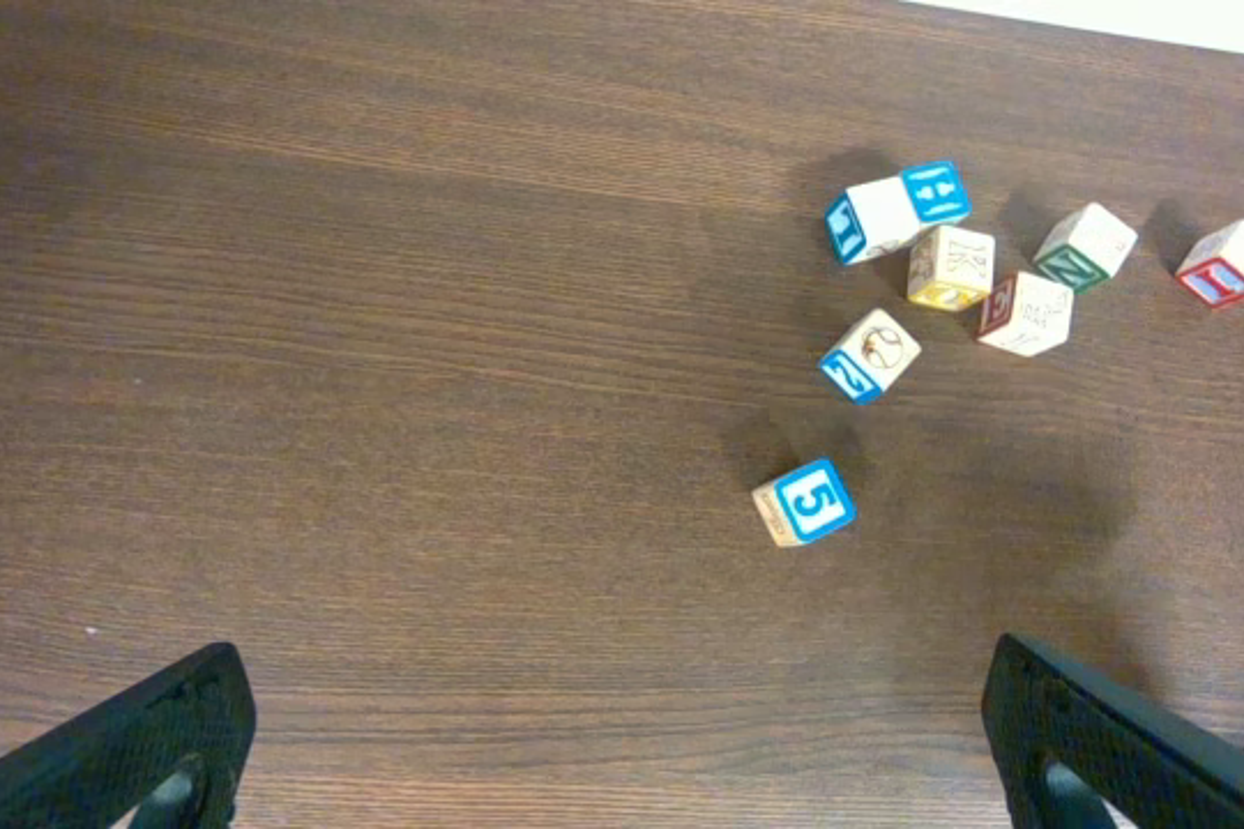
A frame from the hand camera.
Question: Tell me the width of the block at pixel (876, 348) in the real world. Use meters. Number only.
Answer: 0.040

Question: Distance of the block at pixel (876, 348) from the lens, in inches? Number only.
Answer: 13.9

